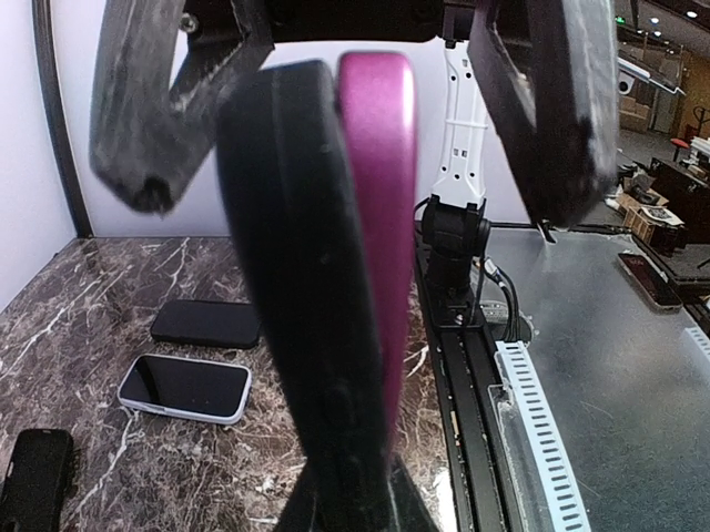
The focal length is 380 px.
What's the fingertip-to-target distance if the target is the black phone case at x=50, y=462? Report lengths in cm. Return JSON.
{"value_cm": 37.5}
